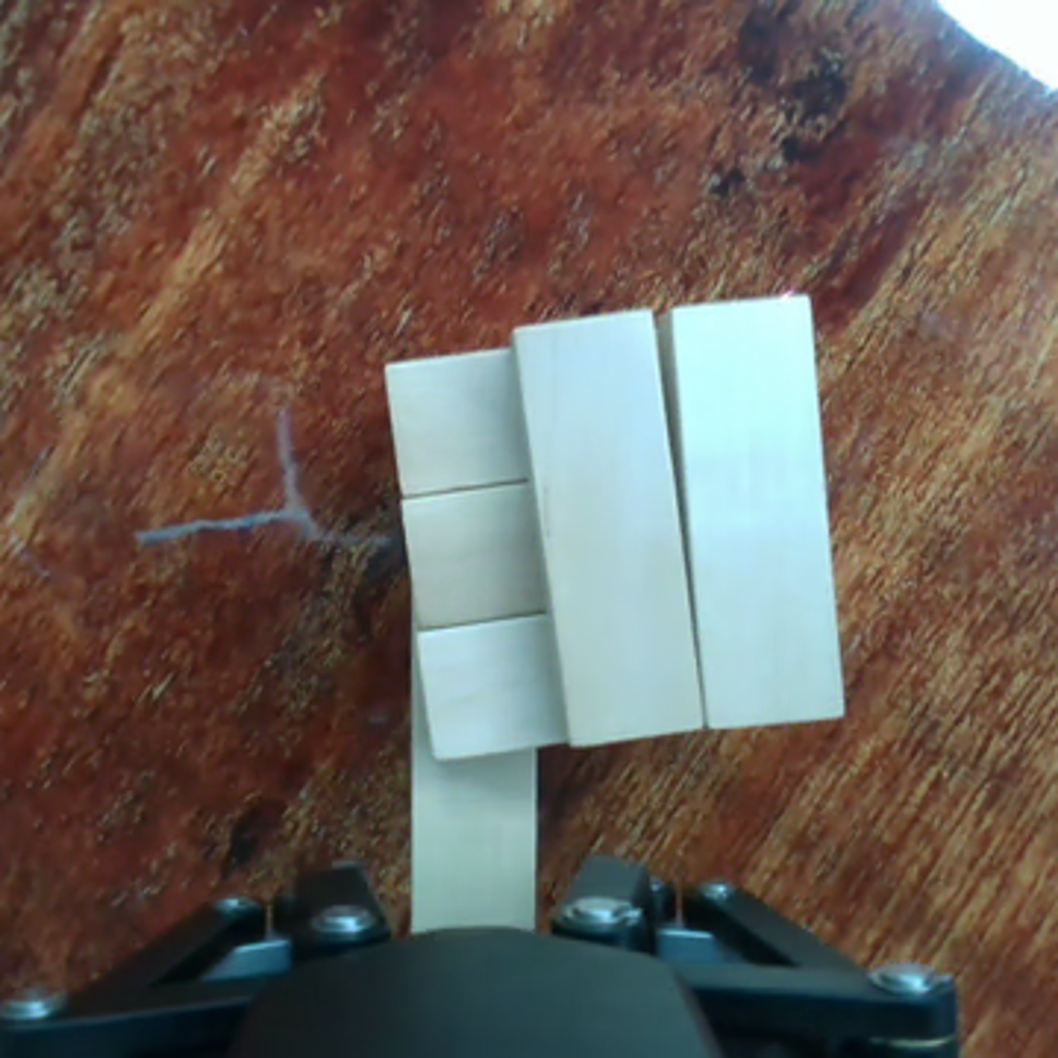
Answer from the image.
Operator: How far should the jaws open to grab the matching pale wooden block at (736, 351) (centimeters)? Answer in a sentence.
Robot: The real-world width of the matching pale wooden block at (736, 351) is close to 2.5 centimeters.
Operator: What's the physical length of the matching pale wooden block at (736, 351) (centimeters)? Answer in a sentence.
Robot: Based on the photo, the length of the matching pale wooden block at (736, 351) is estimated at 7.5 centimeters.
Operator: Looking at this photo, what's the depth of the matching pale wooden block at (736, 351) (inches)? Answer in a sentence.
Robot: The matching pale wooden block at (736, 351) is at a depth of 9.3 inches.
